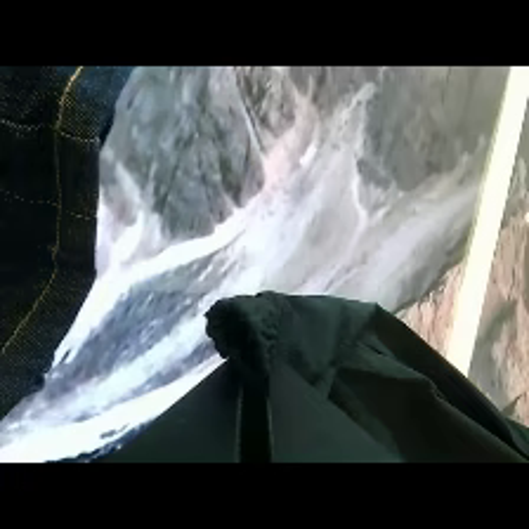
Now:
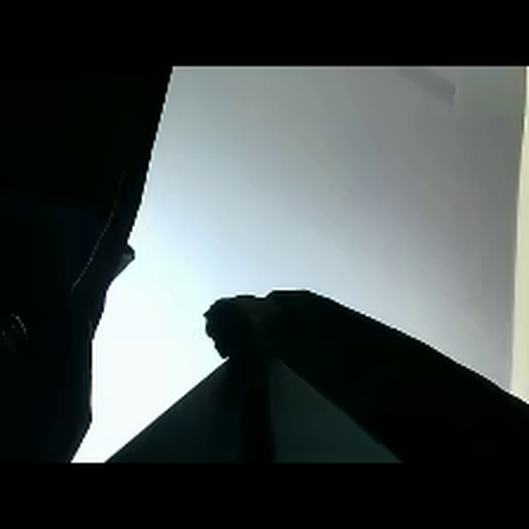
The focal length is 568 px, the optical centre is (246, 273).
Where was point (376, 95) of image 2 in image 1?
out of view
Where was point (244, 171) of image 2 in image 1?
out of view
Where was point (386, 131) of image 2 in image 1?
out of view
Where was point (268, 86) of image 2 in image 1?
out of view
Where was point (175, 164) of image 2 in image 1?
out of view
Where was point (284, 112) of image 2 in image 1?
out of view
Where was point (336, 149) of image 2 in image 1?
out of view
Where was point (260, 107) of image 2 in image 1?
out of view
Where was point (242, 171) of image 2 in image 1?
out of view
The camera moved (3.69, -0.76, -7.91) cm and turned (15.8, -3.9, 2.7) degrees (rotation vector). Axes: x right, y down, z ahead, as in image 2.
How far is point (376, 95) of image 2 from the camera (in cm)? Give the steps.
In image 1: out of view, so can't triangulate
Depth ≈ 51.4 cm
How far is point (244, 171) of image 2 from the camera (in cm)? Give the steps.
In image 1: out of view, so can't triangulate
Depth ≈ 44.3 cm
